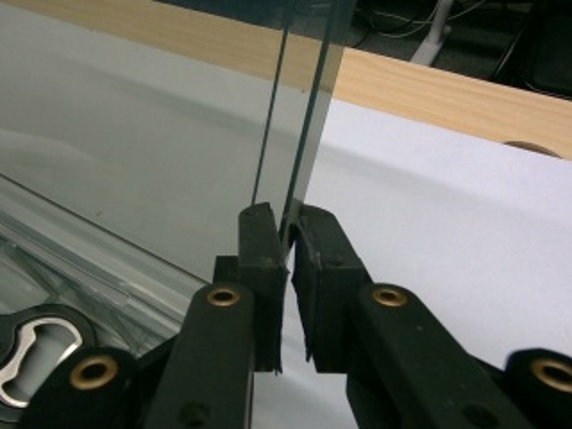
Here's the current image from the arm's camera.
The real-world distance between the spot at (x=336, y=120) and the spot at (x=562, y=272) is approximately 13.9 centimeters.
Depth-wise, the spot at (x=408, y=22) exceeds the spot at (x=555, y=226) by 135.7 centimeters.
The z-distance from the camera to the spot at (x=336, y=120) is 24.7 centimeters.
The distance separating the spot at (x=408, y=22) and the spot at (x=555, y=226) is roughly 159.0 centimeters.
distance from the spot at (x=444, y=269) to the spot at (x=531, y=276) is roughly 3.8 centimeters
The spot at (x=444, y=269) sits 18.5 centimeters from the camera.
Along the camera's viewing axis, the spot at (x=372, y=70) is 31.9 centimeters out.
